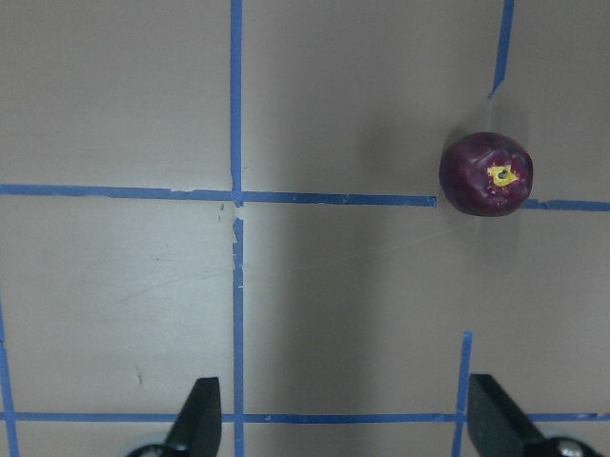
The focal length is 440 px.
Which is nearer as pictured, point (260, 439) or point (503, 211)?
point (503, 211)

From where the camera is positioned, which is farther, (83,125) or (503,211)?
(83,125)

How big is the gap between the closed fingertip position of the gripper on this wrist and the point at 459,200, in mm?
263

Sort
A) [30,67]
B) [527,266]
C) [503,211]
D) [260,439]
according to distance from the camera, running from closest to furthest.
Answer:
[503,211] → [30,67] → [527,266] → [260,439]

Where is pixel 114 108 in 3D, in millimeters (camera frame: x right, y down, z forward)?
(-175, -111, 400)

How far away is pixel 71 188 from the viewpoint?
1.359 ft

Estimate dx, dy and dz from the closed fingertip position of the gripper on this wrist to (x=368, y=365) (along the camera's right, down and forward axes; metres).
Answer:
(0.052, 0.085, 0.306)

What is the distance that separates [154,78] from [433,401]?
430mm

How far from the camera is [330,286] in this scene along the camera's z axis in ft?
1.464

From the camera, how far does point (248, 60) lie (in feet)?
1.302

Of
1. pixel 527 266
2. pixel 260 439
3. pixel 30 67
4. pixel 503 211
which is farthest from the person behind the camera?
pixel 260 439

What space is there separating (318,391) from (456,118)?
310 mm

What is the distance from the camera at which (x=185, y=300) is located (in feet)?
1.452

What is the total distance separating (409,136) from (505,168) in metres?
0.098

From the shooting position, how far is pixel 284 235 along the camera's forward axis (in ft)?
1.420

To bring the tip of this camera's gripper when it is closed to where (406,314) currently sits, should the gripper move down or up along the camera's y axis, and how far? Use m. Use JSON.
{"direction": "down", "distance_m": 0.030}

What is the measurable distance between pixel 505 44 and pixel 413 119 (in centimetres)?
10.6

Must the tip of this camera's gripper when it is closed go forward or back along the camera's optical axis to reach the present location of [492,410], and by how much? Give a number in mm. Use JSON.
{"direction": "back", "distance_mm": 34}

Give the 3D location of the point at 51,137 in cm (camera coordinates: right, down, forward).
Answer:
(-23.4, -8.5, 40.4)

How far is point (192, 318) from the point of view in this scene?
447 mm

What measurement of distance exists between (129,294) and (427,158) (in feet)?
1.053

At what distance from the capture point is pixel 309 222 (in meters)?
0.431

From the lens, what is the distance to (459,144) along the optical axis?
1.257ft

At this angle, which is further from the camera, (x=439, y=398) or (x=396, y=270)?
(x=439, y=398)

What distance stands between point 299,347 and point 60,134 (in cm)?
30.8

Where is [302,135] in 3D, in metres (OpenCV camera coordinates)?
(-0.005, -0.089, 0.413)

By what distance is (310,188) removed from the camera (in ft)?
1.392
